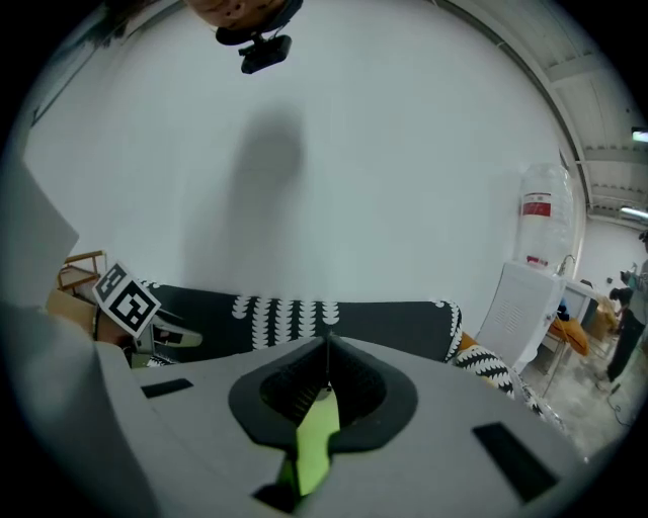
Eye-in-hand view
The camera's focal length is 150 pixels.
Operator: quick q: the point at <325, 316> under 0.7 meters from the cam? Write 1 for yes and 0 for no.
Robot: 1
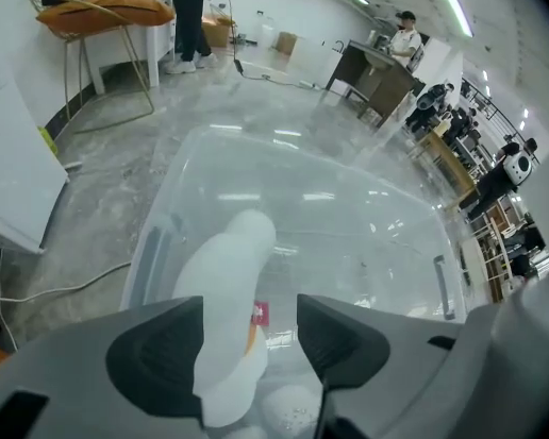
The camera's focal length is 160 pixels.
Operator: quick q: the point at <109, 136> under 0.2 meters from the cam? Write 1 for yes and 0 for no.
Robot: 0
